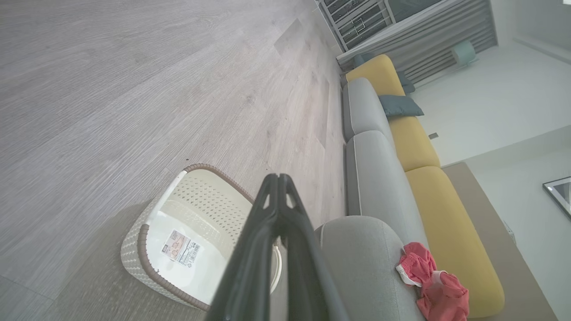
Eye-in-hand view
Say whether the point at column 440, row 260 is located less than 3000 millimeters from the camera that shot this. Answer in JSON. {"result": true}
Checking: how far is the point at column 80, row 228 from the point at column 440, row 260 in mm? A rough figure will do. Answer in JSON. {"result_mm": 1868}
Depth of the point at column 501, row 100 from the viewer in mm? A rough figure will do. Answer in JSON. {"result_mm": 2562}
